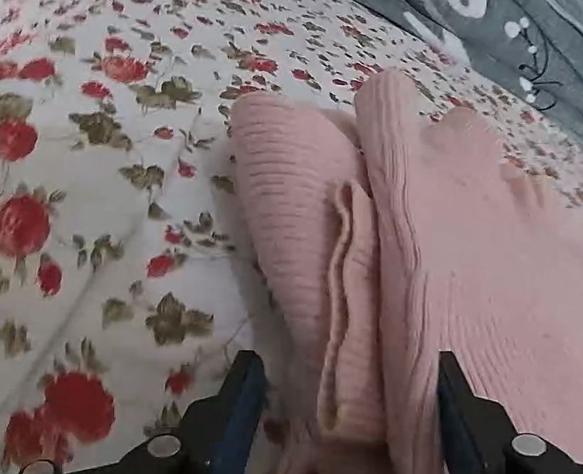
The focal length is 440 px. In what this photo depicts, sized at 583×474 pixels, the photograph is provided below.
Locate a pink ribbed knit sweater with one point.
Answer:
(531, 298)

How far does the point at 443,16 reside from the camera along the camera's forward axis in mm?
426

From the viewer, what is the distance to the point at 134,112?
16.8 cm

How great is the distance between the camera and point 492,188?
23.6cm

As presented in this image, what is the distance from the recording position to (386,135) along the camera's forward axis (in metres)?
0.15

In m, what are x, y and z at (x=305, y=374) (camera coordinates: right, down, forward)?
(0.003, 0.036, 0.112)

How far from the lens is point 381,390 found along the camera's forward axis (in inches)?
4.03

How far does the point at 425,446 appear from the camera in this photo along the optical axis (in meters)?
0.09

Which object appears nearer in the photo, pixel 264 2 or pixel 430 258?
pixel 430 258

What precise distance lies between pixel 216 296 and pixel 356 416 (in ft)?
0.19

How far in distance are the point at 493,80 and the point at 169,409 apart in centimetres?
51.0

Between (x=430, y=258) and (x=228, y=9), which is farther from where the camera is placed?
(x=228, y=9)

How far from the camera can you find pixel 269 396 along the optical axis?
0.12m

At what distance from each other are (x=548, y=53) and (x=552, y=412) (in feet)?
1.59

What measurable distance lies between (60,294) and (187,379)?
44 mm

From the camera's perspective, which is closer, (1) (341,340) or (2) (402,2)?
(1) (341,340)

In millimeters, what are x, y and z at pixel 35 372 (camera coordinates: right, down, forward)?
(-69, 34, 97)

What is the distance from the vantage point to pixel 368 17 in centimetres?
39.9
